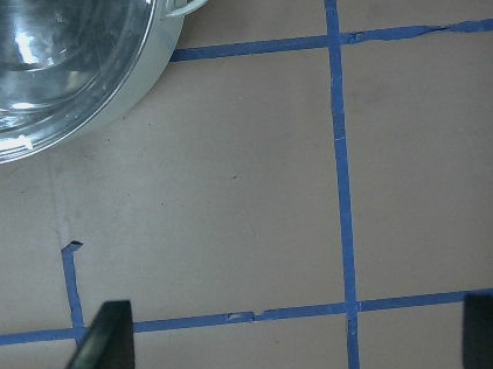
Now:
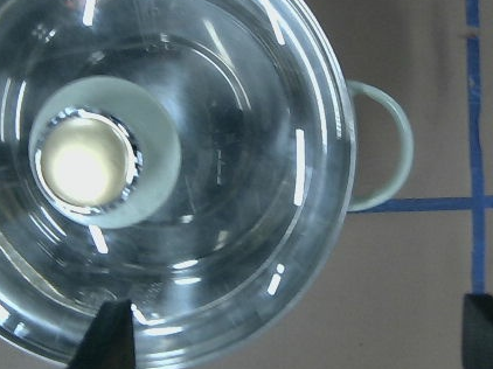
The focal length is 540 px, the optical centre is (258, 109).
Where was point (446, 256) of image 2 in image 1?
[308, 91]
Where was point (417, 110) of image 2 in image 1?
out of view
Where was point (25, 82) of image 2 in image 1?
out of view
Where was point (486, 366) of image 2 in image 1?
on the gripper
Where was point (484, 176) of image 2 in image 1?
[338, 15]
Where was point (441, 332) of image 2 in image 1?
[307, 160]
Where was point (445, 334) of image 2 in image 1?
[312, 162]
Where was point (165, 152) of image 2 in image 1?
out of view
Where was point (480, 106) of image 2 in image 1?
out of view
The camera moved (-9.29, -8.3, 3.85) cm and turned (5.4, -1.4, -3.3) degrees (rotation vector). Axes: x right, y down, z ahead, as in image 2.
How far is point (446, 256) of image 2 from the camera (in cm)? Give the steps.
In image 1: (308, 91)
Lens distortion: small
Corrected for the turn = (308, 91) rotated by (-5.4, 1.4, 3.3) degrees = (321, 145)
Disparity in x = 321 − 446 = -125 px
Pixels from centre = 321 − 258 = 63 px
Depth = (focal length × move right − pixels from centre × move ahead) ÷ disparity = (540 × (-9.29) − 63 × 3.85) ÷ (-125) = (-5016.6 − 242.55) ÷ (-125) = -5259.15 ÷ (-125) = 42.1 cm
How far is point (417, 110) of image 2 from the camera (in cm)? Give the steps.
In image 1: out of view, so can't triangulate
Depth ≈ 41.2 cm
